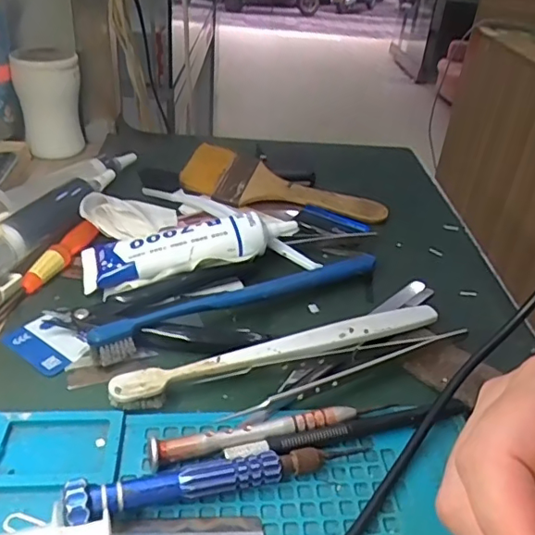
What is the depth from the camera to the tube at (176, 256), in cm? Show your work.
Opposite edges: (83, 278), (297, 224)
Physical size across the view ≈ 13.9 cm
Size in pixels = √((297 − 83)² + (278 − 224)²) = 221 px
Focal length ≈ 550 px
Depth = focal length × physical size ÷ size in pixels = 550 × 13.9 ÷ 221 = 34.6 cm
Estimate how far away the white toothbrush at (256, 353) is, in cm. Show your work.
Opposite edges: (109, 393), (435, 309)
Physical size across the view ≈ 17.5 cm
Size in pixels = √((435 − 109)² + (393 − 309)²) = 337 px
Depth = focal length × physical size ÷ size in pixels = 550 × 17.5 ÷ 337 = 28.6 cm
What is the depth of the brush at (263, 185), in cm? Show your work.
Opposite edges: (191, 154), (383, 221)
Physical size across the view ≈ 16.5 cm
Size in pixels = √((383 − 191)² + (221 − 154)²) = 203 px
Depth = focal length × physical size ÷ size in pixels = 550 × 16.5 ÷ 203 = 44.7 cm
